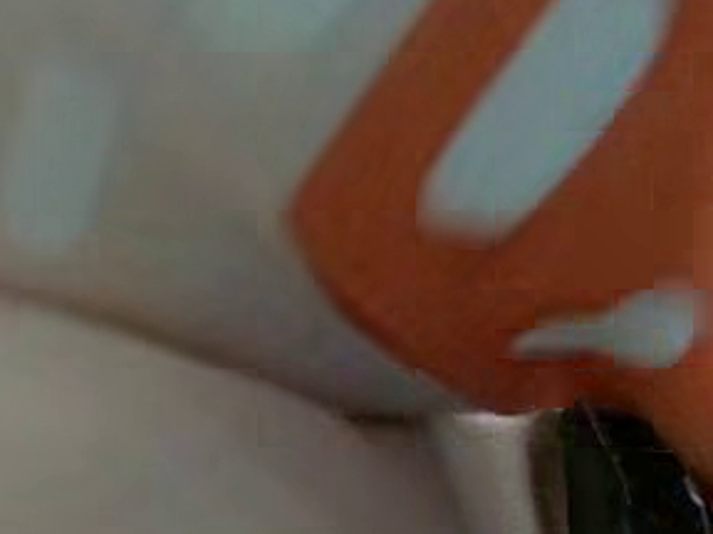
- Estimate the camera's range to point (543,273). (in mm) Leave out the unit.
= 74
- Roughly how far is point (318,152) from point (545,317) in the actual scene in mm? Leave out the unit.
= 21
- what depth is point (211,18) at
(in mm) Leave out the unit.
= 70
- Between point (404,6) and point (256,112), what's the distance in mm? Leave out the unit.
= 13
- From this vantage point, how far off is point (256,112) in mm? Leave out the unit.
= 73
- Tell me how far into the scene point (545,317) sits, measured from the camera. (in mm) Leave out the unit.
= 76
